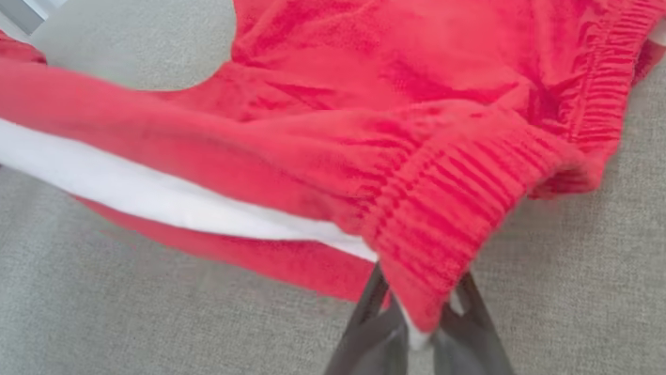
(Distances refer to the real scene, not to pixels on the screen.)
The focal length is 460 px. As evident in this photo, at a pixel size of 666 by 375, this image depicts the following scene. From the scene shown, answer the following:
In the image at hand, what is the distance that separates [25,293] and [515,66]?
28.4 cm

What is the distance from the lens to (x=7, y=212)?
340 mm

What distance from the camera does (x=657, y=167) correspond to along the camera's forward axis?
147 mm

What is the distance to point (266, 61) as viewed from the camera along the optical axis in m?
0.272

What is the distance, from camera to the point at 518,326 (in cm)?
14.5

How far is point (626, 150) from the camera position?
6.13 inches

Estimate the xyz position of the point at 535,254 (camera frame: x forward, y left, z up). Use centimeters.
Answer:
(15.4, -7.2, -2.4)

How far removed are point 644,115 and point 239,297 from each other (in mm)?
183

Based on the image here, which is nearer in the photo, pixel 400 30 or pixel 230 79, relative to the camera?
pixel 400 30

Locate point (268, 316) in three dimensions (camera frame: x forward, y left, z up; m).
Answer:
(0.197, 0.026, -0.053)

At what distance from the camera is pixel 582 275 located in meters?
0.142

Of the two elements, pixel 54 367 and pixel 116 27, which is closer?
pixel 54 367

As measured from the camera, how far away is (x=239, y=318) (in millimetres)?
204

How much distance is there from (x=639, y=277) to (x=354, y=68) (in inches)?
6.41

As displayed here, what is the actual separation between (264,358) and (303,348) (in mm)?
18

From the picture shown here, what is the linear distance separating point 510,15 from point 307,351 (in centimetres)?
16.6

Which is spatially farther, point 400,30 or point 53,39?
point 53,39

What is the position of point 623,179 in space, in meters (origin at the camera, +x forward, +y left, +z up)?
(0.151, -0.105, 0.003)

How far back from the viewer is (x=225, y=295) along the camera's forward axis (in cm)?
21.3

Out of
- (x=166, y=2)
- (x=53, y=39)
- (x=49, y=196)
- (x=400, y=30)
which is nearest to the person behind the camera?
(x=400, y=30)

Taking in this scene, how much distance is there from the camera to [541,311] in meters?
0.144

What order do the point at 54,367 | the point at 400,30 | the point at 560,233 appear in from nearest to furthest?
the point at 560,233
the point at 400,30
the point at 54,367
